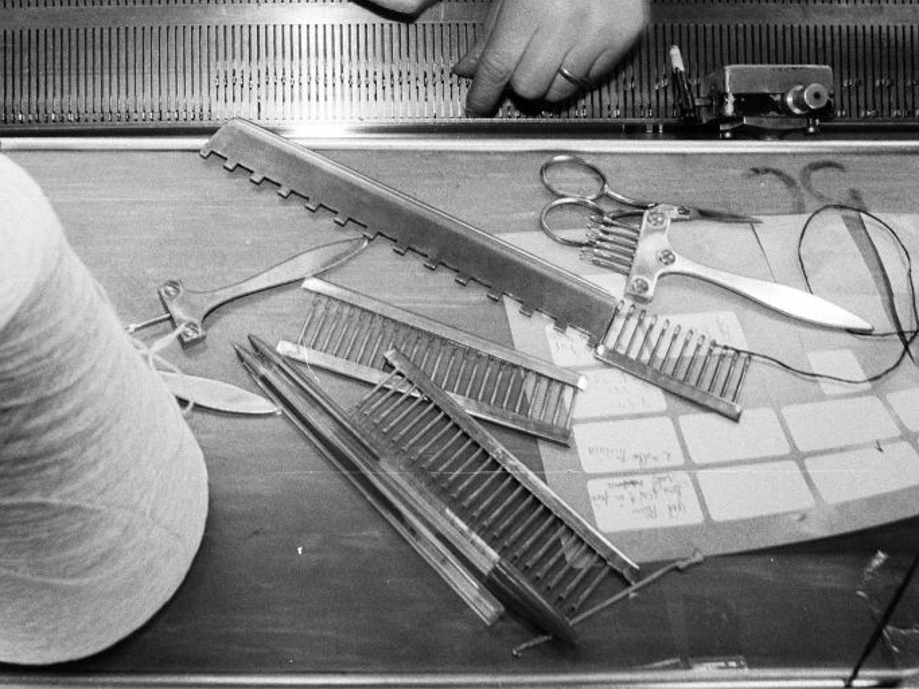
Input: Okay, the spot at pixel (135,154) versus the spot at pixel (689,380): which one's closer to the camera?
Output: The spot at pixel (689,380)
Input: i need the depth for the scissors
Output: Approx. 55.4cm
Input: Estimate the true distance between the scissors at pixel (598,191) and the spot at pixel (777,512).
Output: Approx. 18.3cm
Input: Depth to the spot at pixel (777,512), please.
Output: Approx. 44.9cm
Input: i need the depth for the spot at pixel (697,141)
Output: Approx. 57.1cm
